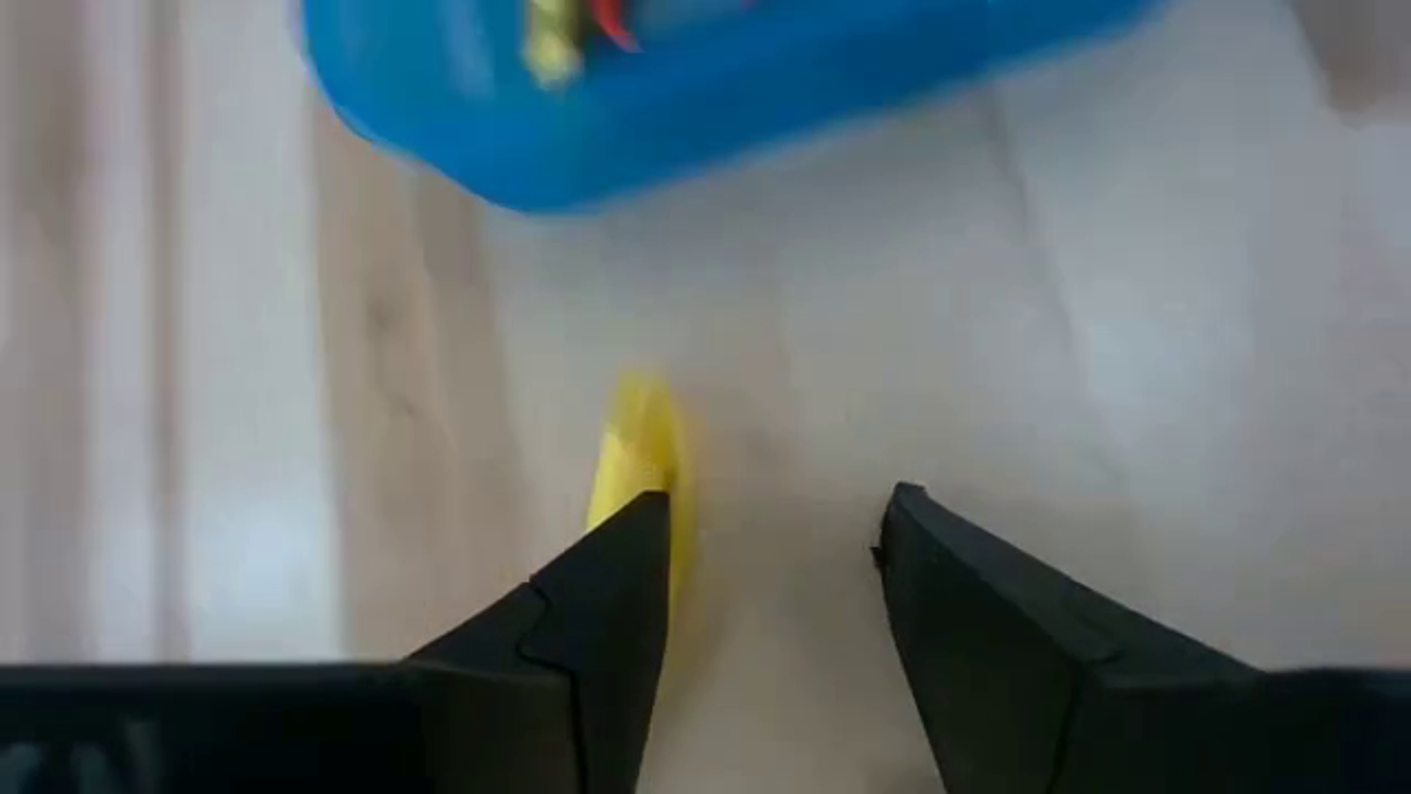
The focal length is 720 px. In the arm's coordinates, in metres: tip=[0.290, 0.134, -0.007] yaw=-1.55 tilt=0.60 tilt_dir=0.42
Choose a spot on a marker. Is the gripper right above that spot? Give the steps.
Marker: pixel (642, 451)
Going straight down, the gripper lands at: (782, 522)
Gap right in the picture ≈ -0.021 m
Gap up in the picture ≈ 0.011 m
Picture right, in the arm's axes = (cos(yaw), sin(yaw)) = (cos(-1.55), sin(-1.55)) = (0.021, -1.000)
Picture up, in the arm's axes = (-sin(yaw), cos(yaw)) = (1.000, 0.021)
Move = gap right * picture right + gap up * picture up = -0.021 * (0.021, -1.000) + 0.011 * (1.000, 0.021) = (0.011, 0.021) m
Goal = tip + move = (0.290, 0.134) + (0.011, 0.021) = (0.301, 0.155) m
Distance to move = sqrt(0.011^2 + 0.021^2) = 0.024 m
Lined up (within 0.02 m)? 0.024 >= 0.02, so no
